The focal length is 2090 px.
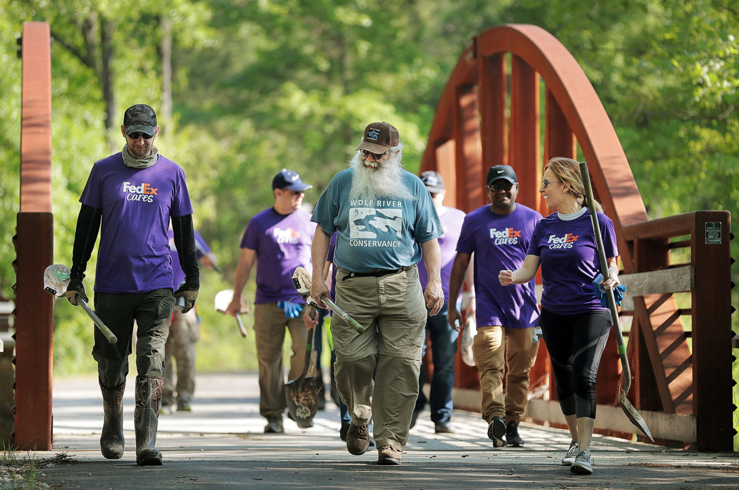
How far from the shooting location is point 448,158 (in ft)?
89.6

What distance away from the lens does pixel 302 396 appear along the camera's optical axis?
15836 mm

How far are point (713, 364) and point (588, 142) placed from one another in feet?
12.3

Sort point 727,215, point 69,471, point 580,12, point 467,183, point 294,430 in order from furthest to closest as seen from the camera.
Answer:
point 580,12 → point 467,183 → point 294,430 → point 727,215 → point 69,471

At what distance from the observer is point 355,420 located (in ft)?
38.0

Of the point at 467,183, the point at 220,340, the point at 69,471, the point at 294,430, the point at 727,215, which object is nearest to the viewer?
the point at 69,471

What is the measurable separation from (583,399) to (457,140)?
508 inches

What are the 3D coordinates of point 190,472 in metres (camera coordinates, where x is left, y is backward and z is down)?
(0.88, -10.26, 1.12)

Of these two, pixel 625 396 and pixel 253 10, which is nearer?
pixel 625 396

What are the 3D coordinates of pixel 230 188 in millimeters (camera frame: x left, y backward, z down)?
(3957, -59250, -1616)

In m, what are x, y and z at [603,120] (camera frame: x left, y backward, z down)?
(-1.89, -16.87, -1.01)

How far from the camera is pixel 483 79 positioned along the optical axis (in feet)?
73.5

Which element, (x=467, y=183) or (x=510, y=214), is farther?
(x=467, y=183)

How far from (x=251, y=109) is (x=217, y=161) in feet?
17.3

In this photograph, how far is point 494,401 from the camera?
14453 millimetres

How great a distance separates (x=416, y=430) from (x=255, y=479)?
721 cm

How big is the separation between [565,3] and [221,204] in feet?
113

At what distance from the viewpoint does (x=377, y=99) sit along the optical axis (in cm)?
5084

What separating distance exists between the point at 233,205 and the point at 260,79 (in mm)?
14253

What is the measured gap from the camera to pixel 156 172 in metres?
11.6

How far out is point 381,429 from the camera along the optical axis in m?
11.5

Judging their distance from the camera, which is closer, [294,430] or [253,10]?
[294,430]

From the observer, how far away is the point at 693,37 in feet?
89.5
